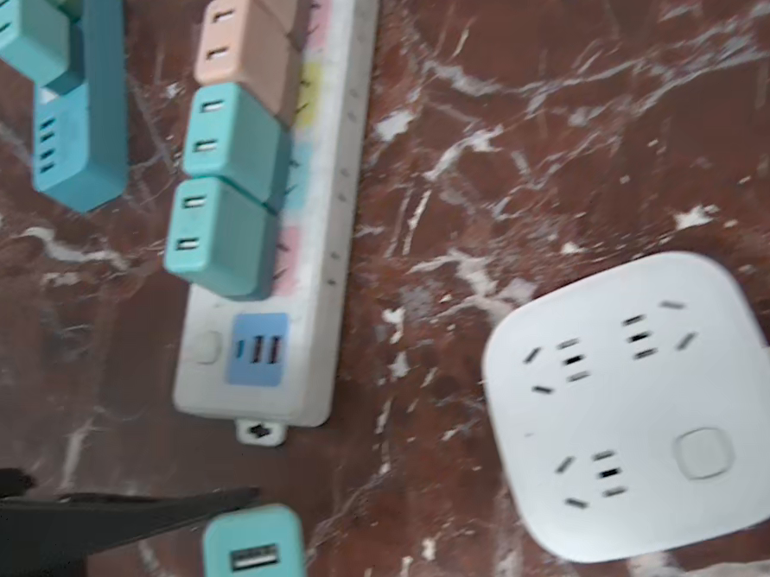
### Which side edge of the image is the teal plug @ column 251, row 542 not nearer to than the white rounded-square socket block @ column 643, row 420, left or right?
Right

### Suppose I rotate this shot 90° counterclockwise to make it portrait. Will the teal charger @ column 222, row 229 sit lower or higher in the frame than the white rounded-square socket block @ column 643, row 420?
Lower

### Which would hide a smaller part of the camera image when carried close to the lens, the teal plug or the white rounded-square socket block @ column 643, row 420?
The teal plug

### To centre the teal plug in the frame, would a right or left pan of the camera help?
Left

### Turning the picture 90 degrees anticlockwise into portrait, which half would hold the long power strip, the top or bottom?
Bottom

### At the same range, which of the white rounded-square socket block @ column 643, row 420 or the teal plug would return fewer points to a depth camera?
The teal plug

